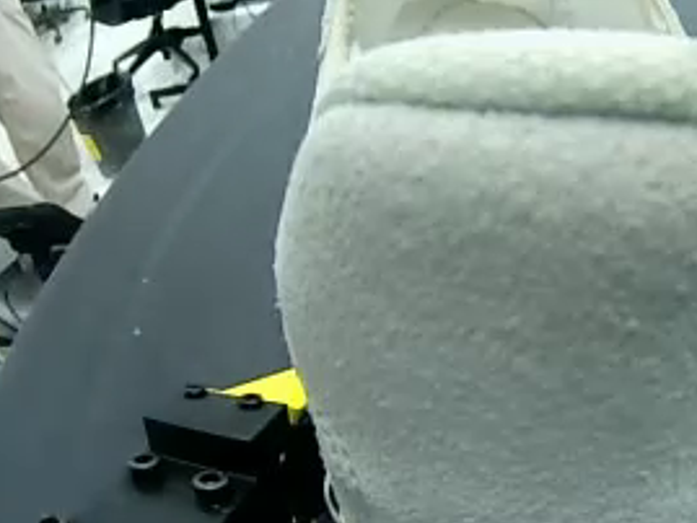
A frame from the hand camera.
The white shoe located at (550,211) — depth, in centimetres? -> ~4.4 centimetres
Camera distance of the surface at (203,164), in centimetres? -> ~25.7 centimetres
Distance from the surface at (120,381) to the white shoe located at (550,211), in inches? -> ~6.7 inches
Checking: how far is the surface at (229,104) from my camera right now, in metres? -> ~0.297 metres
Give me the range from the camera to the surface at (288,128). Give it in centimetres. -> ~26.1 centimetres
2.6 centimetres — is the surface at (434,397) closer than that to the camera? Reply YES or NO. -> NO
